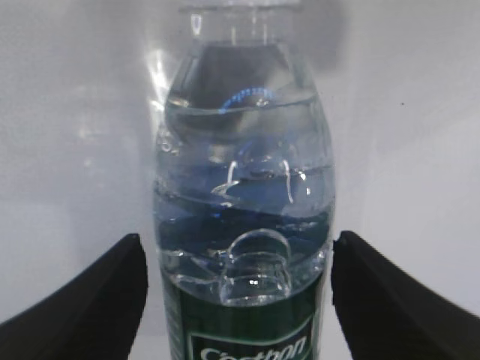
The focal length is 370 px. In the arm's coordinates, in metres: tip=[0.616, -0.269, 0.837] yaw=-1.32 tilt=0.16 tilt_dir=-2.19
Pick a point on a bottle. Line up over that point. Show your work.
Bottle: at (253, 121)
Where the gripper would land: (238, 243)
Error right in the image ≈ 0.012 m
Error up in the image ≈ 0.025 m
Image right, in the arm's axes = (cos(yaw), sin(yaw)) = (cos(-1.32), sin(-1.32)) = (0.248, -0.969)
Image up, in the arm's axes = (-sin(yaw), cos(yaw)) = (0.969, 0.248)
Move = error right · image right + error up · image up = 0.012 · (0.248, -0.969) + 0.025 · (0.969, 0.248) = (0.027, -0.005) m
Target = tip + move = (0.616, -0.269) + (0.027, -0.005) = (0.643, -0.274) m
Length of the move = √(0.027² + (-0.005)²) = 0.027 m
Lined up already (within 0.02 m)? 0.027 ≥ 0.02, so no
